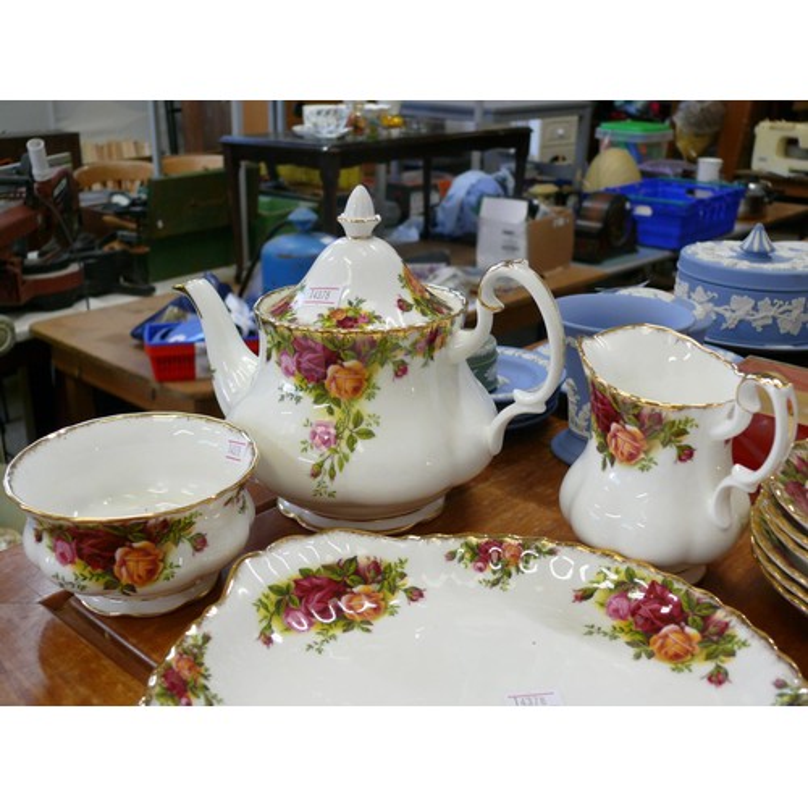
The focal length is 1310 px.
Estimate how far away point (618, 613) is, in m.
0.78
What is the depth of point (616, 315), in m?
0.91
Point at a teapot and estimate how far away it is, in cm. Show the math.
Pixel: (367, 380)
Endpoints: (215, 390), (561, 374)
Span in the image = √((561 − 215)² + (390 − 374)²) = 346 px
Real span ≈ 21.6 cm
Depth = focal length × real span ÷ span in the image = 1310 × 21.6 ÷ 346 = 81.8 cm
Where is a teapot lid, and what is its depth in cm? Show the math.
Pixel: (361, 281)
Endpoints: (259, 301), (461, 299)
Span in the image = √((461 − 259)² + (301 − 299)²) = 202 px
Real span ≈ 12.7 cm
Depth = focal length × real span ÷ span in the image = 1310 × 12.7 ÷ 202 = 82.4 cm
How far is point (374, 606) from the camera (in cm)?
78.6
